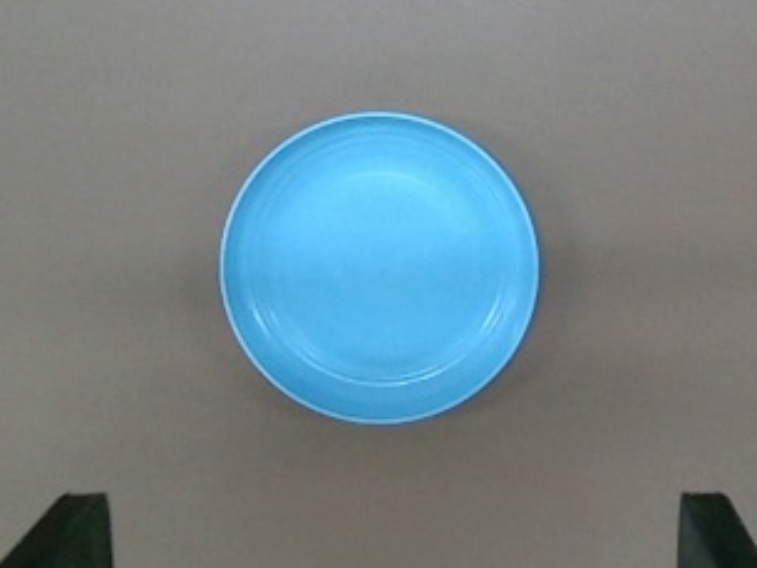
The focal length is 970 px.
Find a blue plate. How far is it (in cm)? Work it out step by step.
Pixel: (383, 269)
Edges: (219, 267), (539, 267)
Size in the image = 539 - 219 = 320 px
Physical size ≈ 20.0 cm
Depth = focal length · physical size / size in the image = 970 · 20.0 / 320 = 60.6 cm
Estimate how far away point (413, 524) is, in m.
0.64
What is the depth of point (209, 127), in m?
0.61
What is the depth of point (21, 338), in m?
0.62
